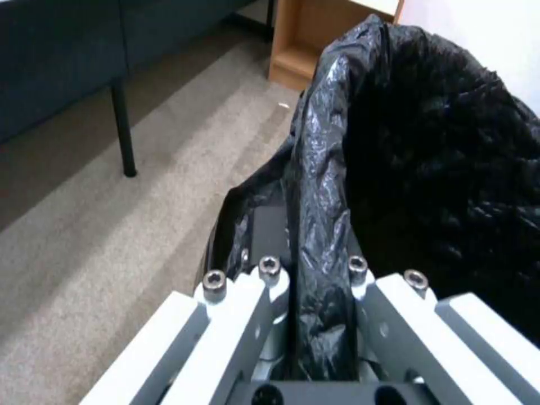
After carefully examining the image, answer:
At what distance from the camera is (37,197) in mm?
547

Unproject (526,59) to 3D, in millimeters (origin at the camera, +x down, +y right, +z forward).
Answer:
(-420, 1017, 1081)

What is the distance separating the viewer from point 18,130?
0.367 m

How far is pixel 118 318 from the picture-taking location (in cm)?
44.2

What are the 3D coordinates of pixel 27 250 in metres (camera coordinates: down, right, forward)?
(0.064, -0.422, 0.478)

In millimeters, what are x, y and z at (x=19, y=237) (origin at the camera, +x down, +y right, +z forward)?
(49, -447, 489)

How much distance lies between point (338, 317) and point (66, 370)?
18.07 inches

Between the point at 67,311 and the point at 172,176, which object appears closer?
the point at 67,311

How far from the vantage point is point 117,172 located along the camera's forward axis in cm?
63.2

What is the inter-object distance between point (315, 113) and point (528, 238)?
18.5cm

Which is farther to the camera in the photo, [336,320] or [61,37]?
[61,37]

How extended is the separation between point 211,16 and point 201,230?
0.463 metres

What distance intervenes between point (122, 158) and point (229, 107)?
37.9 centimetres

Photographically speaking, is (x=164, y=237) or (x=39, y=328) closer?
(x=39, y=328)

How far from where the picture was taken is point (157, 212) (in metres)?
0.585

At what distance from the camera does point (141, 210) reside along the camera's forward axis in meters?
0.580

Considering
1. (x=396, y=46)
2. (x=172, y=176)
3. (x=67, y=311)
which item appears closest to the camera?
(x=396, y=46)

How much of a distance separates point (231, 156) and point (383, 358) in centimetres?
68.9

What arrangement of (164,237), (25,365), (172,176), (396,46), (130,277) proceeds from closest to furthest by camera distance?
1. (396,46)
2. (25,365)
3. (130,277)
4. (164,237)
5. (172,176)

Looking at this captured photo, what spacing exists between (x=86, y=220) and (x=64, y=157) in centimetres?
17.4

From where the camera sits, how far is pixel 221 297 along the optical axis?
0.283 feet

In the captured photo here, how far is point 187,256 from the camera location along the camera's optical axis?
53.4 cm

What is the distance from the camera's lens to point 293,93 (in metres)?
1.038
